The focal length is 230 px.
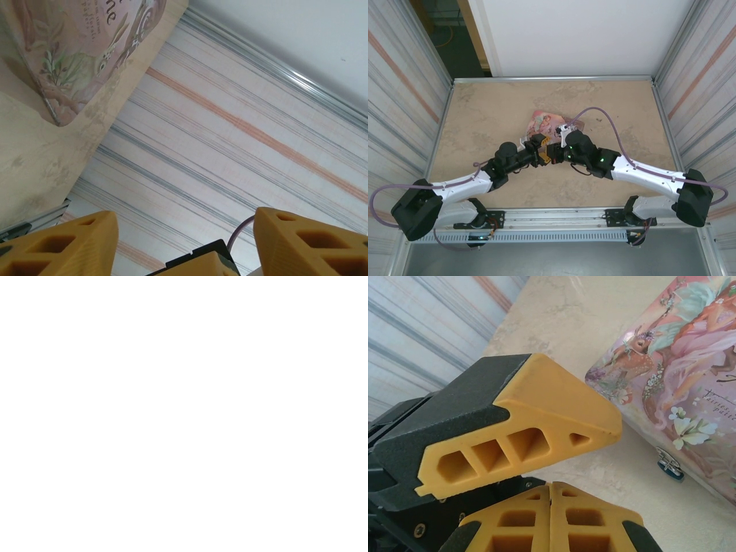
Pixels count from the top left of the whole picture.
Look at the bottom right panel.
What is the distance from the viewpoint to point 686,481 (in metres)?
0.236

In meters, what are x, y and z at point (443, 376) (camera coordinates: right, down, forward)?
(-0.297, -0.102, 0.614)

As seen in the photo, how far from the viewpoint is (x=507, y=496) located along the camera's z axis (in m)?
0.136

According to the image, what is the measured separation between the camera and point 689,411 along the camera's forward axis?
0.601ft

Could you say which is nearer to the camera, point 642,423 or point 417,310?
point 642,423

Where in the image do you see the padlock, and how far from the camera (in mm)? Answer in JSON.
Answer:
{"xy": [670, 467], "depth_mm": 199}

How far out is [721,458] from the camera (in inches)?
6.26

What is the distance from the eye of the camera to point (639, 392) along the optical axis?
21.3 cm

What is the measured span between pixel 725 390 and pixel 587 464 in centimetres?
17.9

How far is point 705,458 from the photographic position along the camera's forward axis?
16.4 cm

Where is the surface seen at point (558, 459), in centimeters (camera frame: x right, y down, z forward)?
(0.2, 1.3, 6.7)

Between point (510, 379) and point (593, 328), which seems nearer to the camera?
point (510, 379)

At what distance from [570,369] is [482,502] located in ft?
1.019

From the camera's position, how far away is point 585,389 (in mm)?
74

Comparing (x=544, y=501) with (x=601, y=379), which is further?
(x=601, y=379)

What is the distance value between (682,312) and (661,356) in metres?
0.050

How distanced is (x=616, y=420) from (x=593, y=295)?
17.39 inches

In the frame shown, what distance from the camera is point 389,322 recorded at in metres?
0.501
